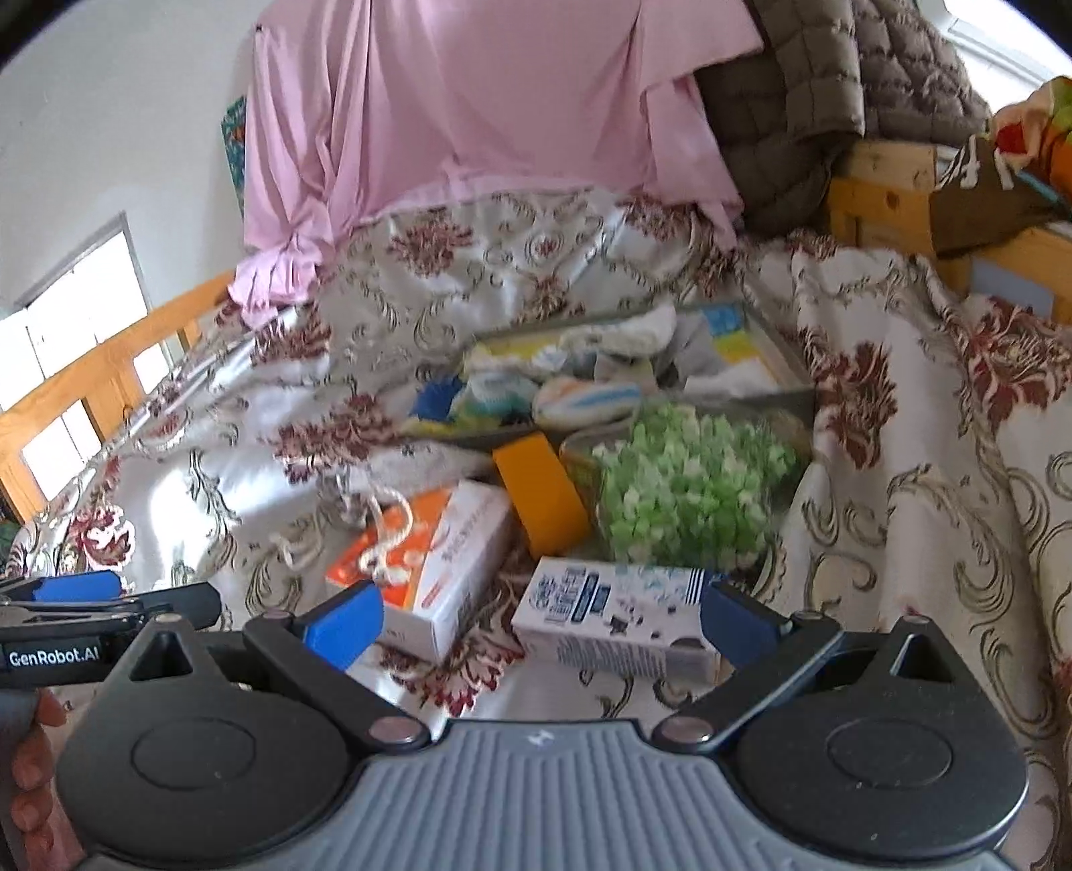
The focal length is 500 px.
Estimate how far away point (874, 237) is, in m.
0.55
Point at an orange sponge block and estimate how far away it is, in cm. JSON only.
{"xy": [553, 515], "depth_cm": 31.4}
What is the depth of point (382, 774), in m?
0.05
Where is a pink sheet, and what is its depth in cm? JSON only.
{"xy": [381, 104], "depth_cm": 88.5}
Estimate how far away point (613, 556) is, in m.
0.29
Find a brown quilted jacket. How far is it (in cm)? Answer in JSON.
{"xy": [779, 101], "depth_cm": 58.5}
